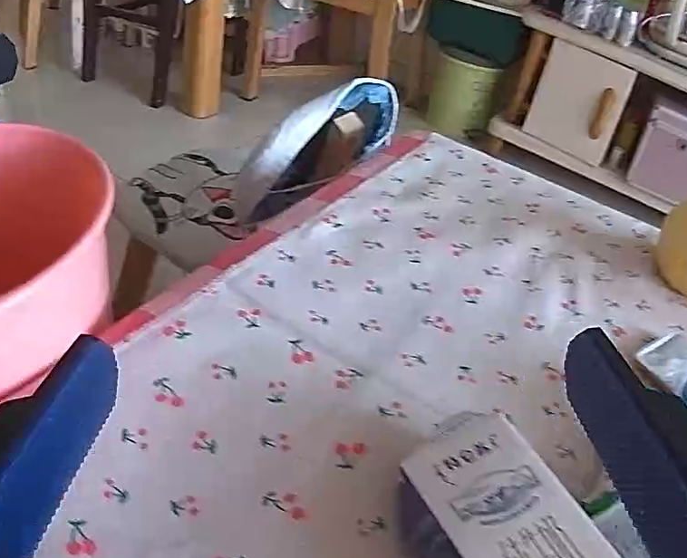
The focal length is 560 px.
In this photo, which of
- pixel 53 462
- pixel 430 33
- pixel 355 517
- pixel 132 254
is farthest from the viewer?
pixel 430 33

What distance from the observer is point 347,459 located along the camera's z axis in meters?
0.253

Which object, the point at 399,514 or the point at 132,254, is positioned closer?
the point at 399,514

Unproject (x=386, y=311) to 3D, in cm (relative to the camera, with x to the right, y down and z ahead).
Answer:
(2.6, 2.0, 33.8)

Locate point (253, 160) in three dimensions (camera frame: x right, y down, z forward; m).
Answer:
(-0.082, -0.106, 0.493)

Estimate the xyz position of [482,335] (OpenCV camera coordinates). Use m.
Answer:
(0.084, 0.036, 0.334)

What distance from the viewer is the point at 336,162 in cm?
58.5

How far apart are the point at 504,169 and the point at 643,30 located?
111.0cm

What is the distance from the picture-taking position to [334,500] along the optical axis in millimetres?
235

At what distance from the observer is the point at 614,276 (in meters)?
0.406

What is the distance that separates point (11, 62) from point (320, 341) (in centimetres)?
21.0

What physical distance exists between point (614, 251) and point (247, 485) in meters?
0.356

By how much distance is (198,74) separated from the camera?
1.386 m

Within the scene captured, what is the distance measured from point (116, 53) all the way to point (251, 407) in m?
1.877

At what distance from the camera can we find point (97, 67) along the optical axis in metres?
1.647

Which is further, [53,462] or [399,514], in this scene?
[399,514]

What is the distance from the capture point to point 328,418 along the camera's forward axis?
10.63 inches

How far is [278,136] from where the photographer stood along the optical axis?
0.486 meters

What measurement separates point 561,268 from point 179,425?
29.6 cm

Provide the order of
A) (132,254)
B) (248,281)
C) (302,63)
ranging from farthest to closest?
1. (302,63)
2. (132,254)
3. (248,281)

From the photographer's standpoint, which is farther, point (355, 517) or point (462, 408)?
point (462, 408)

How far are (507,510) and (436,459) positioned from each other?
0.042 meters

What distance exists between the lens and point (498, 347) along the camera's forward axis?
33.0cm
